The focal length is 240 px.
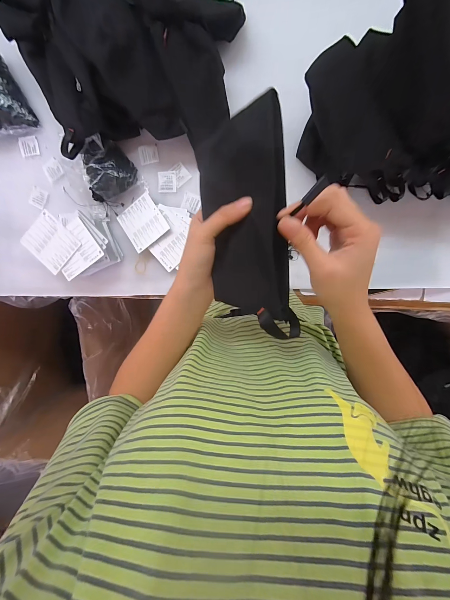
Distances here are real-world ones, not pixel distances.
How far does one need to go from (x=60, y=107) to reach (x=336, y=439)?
2.142ft

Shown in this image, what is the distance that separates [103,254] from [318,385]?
0.462m

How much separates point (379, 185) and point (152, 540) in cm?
61.5

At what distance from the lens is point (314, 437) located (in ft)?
0.632

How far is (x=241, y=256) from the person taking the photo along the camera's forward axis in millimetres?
240

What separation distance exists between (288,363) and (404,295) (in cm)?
41.5

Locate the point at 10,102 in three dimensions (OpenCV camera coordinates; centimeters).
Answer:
(-43.9, -40.3, 49.0)

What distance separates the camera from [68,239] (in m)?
0.487

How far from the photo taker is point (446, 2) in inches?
10.21

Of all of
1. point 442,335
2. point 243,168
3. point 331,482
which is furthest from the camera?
point 442,335

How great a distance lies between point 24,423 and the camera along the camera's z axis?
1.046 meters

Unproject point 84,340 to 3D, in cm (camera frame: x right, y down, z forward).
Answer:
(-45.5, 13.2, 77.4)

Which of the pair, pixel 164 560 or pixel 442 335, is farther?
pixel 442 335

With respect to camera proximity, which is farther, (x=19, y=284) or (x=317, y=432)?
(x=19, y=284)

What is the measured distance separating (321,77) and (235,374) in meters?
0.452

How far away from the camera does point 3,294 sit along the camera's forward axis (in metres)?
0.580

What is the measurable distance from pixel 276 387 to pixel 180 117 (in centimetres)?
47.8

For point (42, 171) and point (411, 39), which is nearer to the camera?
point (411, 39)

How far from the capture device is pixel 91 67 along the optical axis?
1.281 feet

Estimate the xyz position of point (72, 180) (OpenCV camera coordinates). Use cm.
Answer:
(-33.4, -26.0, 52.3)

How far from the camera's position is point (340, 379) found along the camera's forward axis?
0.823 feet

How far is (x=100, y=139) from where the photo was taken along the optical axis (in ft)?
1.505

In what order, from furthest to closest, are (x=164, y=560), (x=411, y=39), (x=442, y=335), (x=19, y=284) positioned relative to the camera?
(x=442, y=335), (x=19, y=284), (x=411, y=39), (x=164, y=560)
